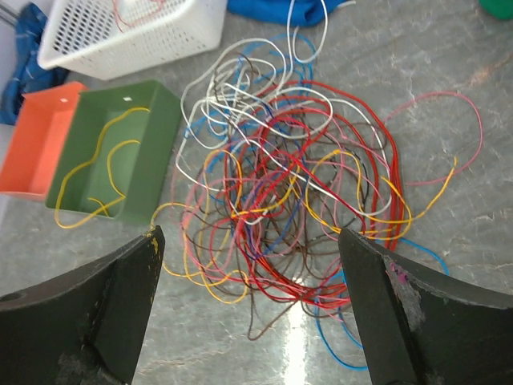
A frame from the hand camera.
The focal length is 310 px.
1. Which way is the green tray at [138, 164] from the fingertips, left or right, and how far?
left 15.0 centimetres
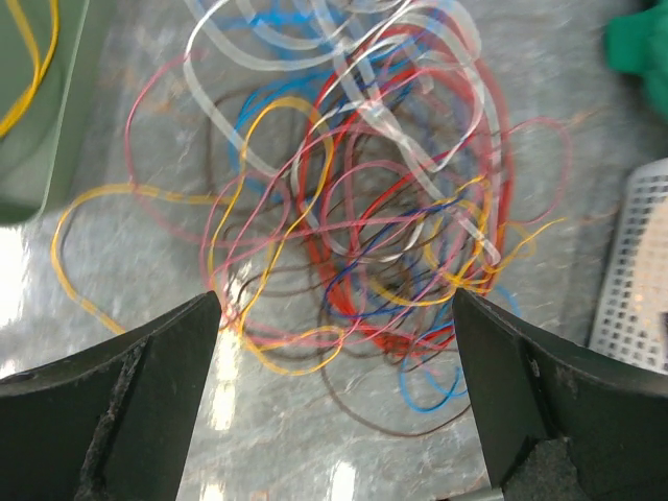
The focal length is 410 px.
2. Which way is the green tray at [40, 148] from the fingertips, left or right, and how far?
left 15.2 centimetres
